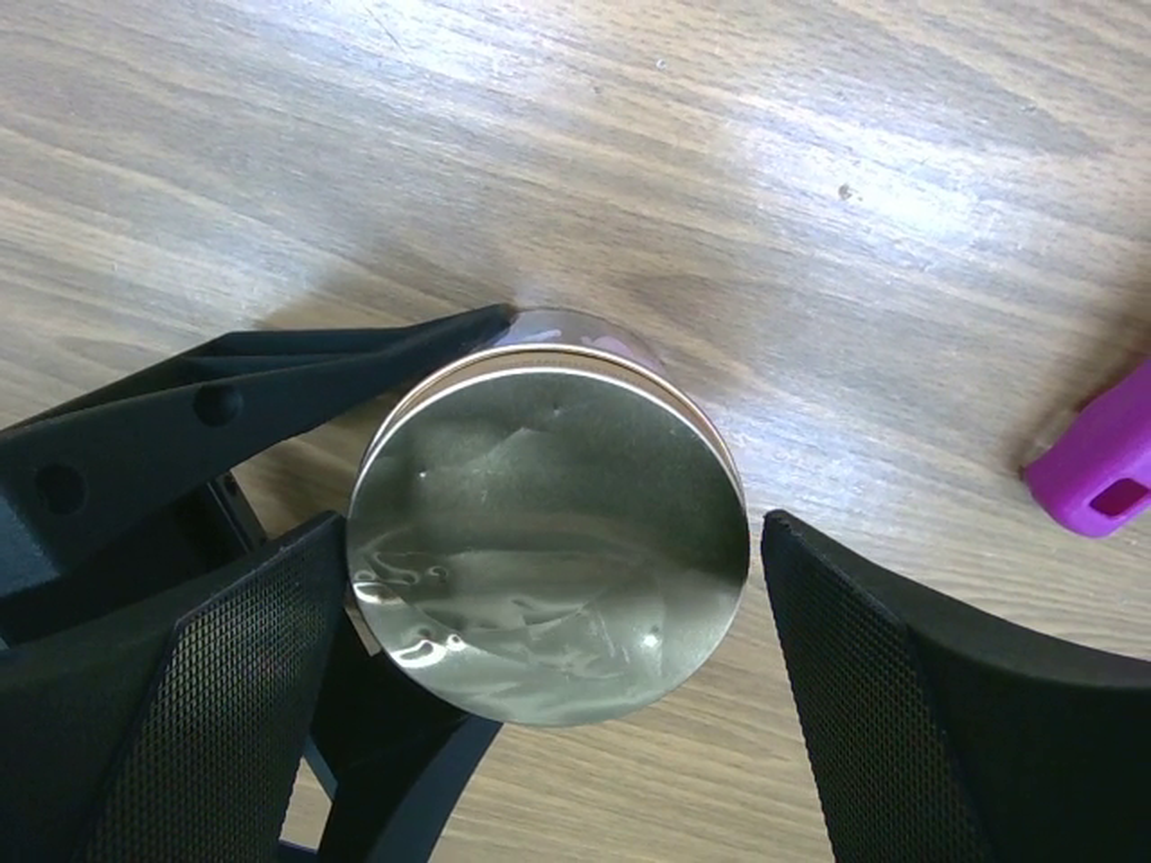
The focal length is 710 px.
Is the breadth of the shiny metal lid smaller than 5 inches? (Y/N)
Y
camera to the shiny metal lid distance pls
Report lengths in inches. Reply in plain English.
I'd say 5.5 inches.
